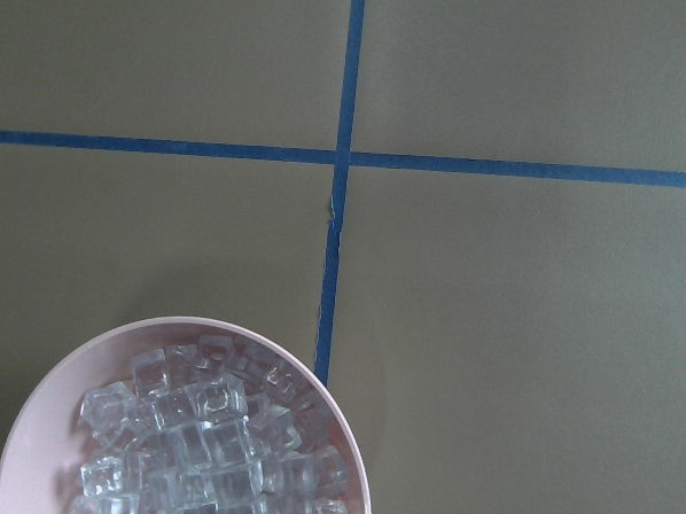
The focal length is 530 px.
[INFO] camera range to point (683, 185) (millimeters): 356
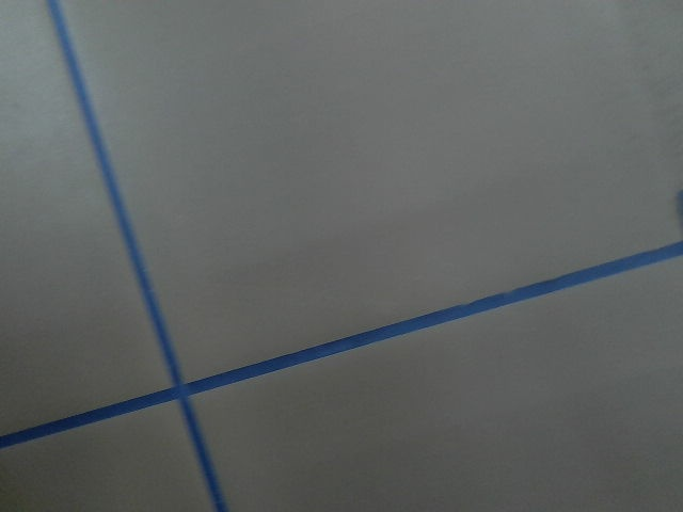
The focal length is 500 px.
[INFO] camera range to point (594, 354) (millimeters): 361
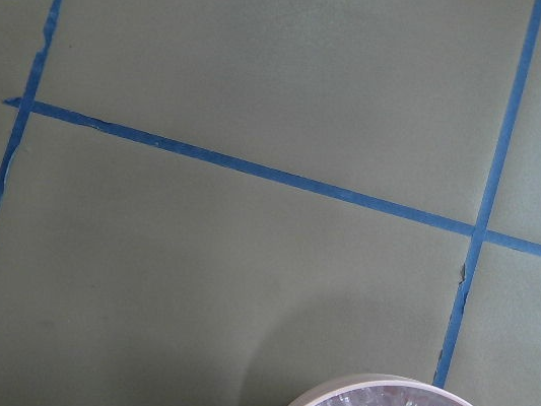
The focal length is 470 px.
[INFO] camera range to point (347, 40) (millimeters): 414
